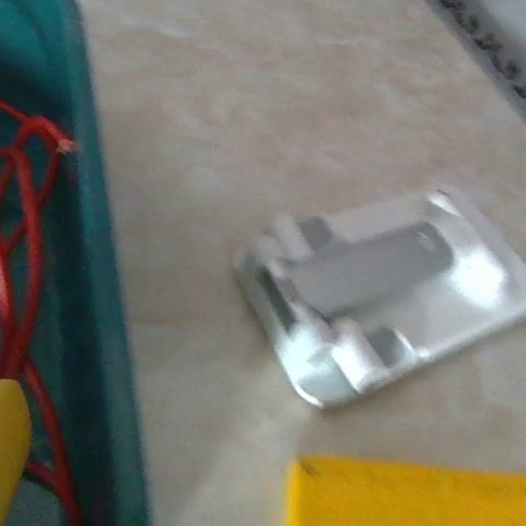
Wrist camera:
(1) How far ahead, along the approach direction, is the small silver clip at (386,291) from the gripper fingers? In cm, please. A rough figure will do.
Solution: ~9cm.
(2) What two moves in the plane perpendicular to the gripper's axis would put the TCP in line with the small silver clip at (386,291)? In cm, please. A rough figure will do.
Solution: 3cm right, 4cm down.
